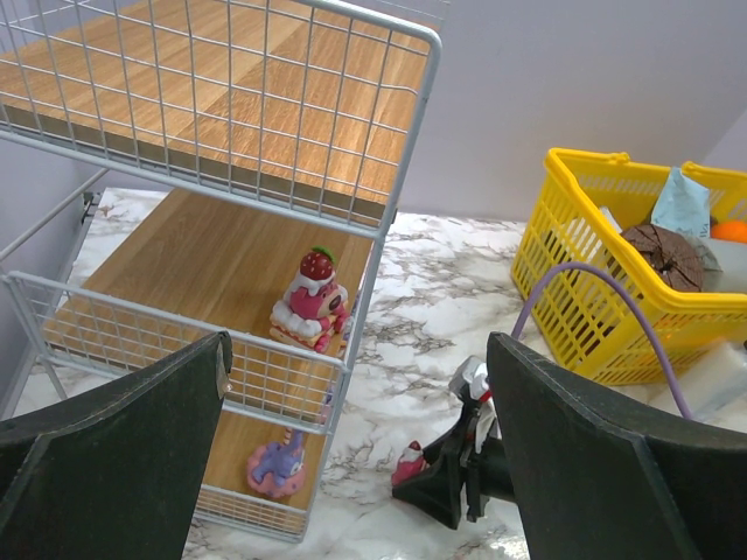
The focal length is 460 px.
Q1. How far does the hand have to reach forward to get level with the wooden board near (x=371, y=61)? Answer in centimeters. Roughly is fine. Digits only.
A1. 22

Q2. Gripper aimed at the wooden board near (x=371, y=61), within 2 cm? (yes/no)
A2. yes

